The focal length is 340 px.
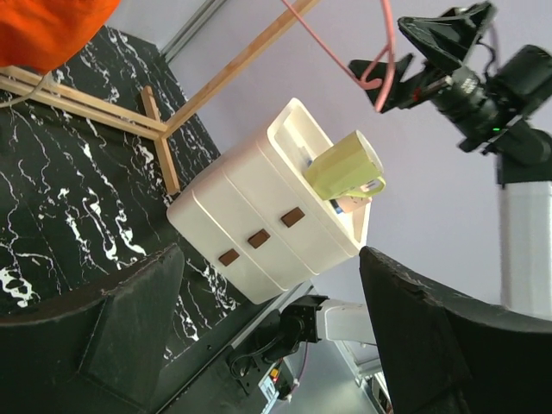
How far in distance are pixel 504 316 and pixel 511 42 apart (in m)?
0.778

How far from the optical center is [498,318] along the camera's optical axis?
7.4cm

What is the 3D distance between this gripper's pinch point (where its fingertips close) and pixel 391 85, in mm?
385

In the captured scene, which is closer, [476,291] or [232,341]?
[232,341]

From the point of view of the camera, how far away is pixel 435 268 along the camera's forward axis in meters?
0.788

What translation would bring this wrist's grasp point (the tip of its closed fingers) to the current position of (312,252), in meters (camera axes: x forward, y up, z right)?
(0.447, -0.055, 0.065)

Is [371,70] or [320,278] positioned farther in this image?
[320,278]

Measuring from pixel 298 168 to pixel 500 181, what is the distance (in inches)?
11.47

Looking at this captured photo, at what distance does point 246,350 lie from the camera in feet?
1.926

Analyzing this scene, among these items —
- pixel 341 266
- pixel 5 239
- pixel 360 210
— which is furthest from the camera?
pixel 341 266

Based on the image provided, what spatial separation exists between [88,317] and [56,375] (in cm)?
1.3

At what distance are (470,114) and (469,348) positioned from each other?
433 mm

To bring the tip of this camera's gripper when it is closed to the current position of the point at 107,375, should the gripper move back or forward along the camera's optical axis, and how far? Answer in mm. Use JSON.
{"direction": "back", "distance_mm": 68}

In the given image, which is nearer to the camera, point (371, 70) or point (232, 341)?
point (371, 70)

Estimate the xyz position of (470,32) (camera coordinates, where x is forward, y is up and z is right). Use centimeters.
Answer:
(36.4, 19.5, 21.1)

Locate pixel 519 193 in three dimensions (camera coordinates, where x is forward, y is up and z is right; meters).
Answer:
(0.415, 0.021, 0.302)

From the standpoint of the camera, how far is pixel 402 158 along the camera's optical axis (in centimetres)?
77.5

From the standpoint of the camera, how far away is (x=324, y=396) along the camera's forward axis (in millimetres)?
712

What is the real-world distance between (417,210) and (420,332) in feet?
2.464

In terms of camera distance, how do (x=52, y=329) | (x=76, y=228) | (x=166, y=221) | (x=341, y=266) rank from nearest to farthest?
(x=52, y=329) < (x=76, y=228) < (x=166, y=221) < (x=341, y=266)

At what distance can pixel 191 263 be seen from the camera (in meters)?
0.608

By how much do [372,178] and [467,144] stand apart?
135mm

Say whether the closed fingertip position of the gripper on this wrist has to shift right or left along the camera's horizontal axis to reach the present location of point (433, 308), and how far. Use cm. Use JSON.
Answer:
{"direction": "right", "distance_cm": 4.1}

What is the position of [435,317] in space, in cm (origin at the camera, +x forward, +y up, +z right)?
(8.1, -2.6, 3.9)

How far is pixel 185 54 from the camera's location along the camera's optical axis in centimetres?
94.5

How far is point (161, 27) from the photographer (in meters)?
0.880

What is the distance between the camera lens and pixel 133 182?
59.5 cm
